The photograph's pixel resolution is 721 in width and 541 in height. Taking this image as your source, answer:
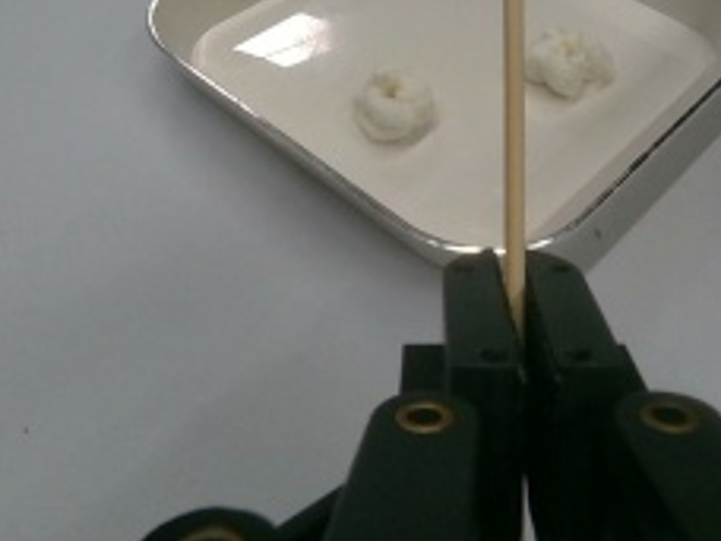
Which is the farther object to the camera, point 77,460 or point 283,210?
point 283,210

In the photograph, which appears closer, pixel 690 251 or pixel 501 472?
pixel 501 472

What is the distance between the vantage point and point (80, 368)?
163 millimetres

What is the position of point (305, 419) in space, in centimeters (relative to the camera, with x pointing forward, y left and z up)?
(15.2, 1.2, -3.2)

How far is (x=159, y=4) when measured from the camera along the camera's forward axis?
213 mm

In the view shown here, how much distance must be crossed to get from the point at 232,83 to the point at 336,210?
61mm

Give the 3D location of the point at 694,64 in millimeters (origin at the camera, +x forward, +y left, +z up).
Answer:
(214, -109, 67)

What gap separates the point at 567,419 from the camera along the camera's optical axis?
0.233ft

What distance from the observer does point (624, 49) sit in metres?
0.219

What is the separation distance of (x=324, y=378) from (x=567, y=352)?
0.090m

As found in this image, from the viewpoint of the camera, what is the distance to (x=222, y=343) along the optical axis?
165 mm

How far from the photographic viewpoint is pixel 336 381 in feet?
0.515

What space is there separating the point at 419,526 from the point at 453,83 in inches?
6.98

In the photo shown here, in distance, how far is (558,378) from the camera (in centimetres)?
7.1

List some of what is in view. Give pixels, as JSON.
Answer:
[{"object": "thin wooden skewer", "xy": [513, 93]}]

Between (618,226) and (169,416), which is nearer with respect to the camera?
(169,416)

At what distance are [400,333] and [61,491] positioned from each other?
0.078 m

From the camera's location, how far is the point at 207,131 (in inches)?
8.14
